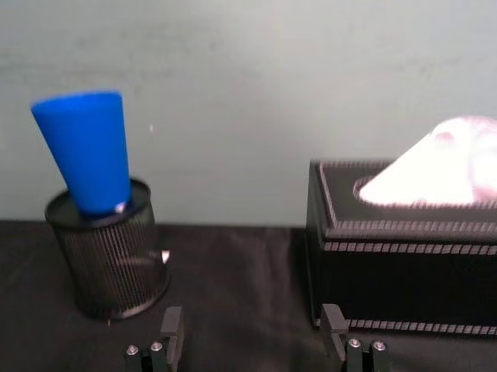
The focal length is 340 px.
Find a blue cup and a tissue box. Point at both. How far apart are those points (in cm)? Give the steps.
Blue cup: at (81, 125), depth ≈ 22.2 cm
Tissue box: at (420, 269), depth ≈ 22.3 cm
Offset in the image plane ≈ 24.3 cm
Depth offset = 22.3 - 22.2 = 0.1 cm
Total distance = √(offset in the image plane² + depth offset²) = √(24.3² + 0.1²) = 24.3 cm
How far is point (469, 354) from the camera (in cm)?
23.8
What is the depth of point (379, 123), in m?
0.57
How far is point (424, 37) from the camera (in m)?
0.50
